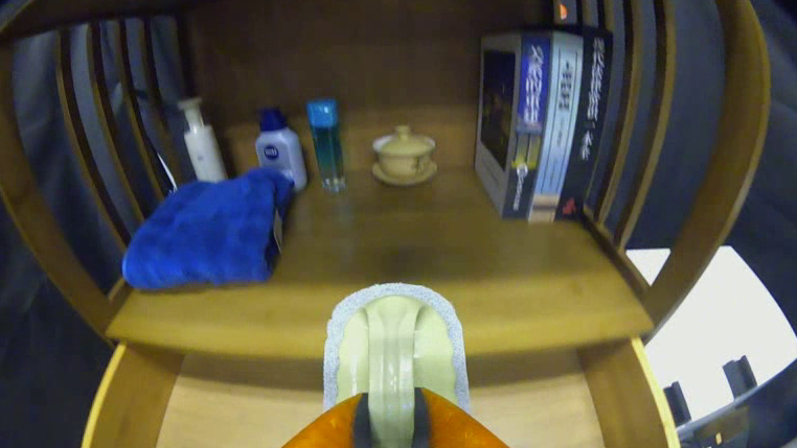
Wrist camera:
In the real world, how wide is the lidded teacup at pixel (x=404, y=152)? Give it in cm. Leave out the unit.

7.8

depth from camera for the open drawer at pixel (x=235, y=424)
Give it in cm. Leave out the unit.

30.7

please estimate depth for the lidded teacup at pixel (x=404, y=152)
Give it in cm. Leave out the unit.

42.7

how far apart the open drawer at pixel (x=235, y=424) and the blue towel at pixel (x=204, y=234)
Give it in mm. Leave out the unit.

236

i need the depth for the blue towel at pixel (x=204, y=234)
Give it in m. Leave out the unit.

0.302

